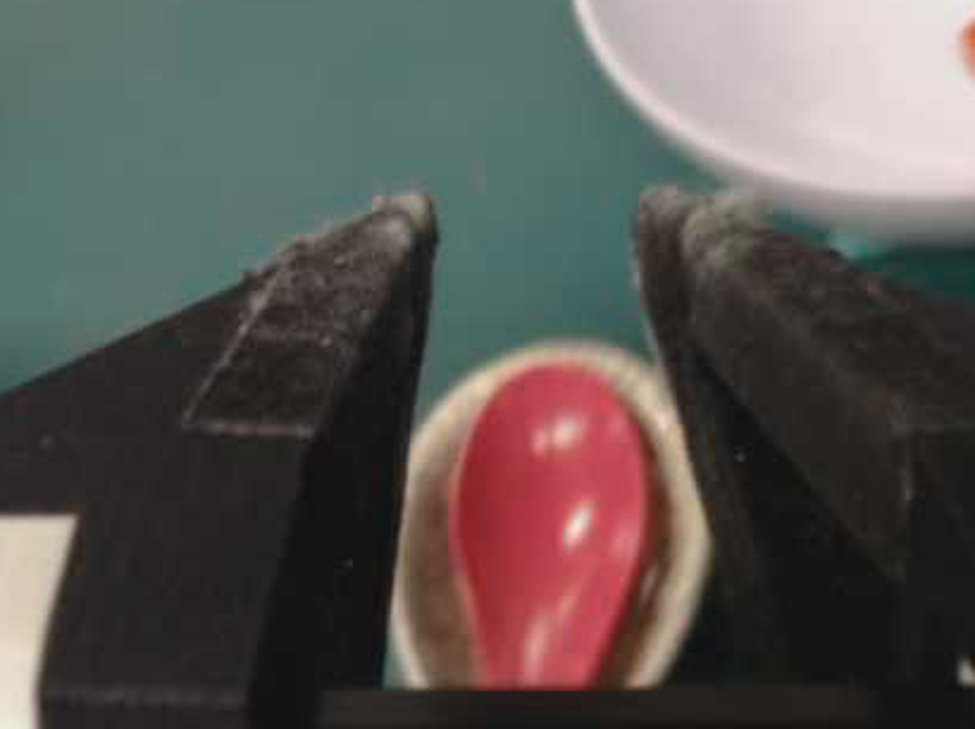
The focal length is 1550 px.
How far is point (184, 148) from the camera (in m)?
0.423
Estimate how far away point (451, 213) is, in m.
0.381
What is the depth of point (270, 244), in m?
0.390
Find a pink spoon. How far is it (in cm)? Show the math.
Location: (551, 525)
Edge pixels: (451, 526), (651, 526)
Apparent span = 651 - 451 = 200 px
Actual span ~ 3.9 cm
Distance from the camera = focal length * actual span / apparent span = 1550 * 3.9 / 200 = 30.2 cm
